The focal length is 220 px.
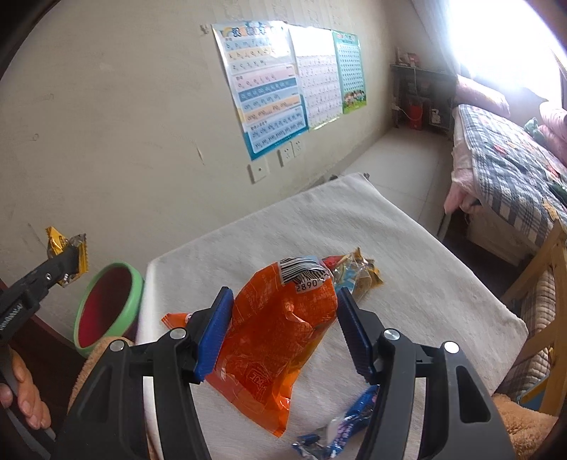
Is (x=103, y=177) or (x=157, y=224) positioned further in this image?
(x=157, y=224)

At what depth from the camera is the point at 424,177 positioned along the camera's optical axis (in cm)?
119.6

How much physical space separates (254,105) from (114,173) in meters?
0.55

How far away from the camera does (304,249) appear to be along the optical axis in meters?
0.37

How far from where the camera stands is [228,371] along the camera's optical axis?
10.4cm

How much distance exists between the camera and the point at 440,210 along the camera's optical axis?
3.136ft

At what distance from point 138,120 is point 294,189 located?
80.1cm

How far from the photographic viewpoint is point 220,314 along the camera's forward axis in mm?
91

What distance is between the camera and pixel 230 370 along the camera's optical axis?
103mm

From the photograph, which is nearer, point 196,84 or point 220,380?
point 220,380

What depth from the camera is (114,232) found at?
510 millimetres

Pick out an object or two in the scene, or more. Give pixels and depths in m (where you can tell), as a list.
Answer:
- orange snack bag (276, 339): 0.096 m
- blue wrapper (340, 425)
- bin (106, 311): 0.409 m
- bed (510, 170)
- white cloth-covered table (407, 276): 0.291 m

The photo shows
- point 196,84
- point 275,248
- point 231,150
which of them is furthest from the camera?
point 231,150

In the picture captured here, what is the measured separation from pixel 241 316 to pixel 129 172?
2.020 feet

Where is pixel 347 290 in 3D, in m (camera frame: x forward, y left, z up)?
(0.103, -0.032, -0.026)

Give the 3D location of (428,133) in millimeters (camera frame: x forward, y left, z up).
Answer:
(1732, -1540, 1112)

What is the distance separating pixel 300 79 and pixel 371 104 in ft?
3.06

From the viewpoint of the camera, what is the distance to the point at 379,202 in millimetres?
420
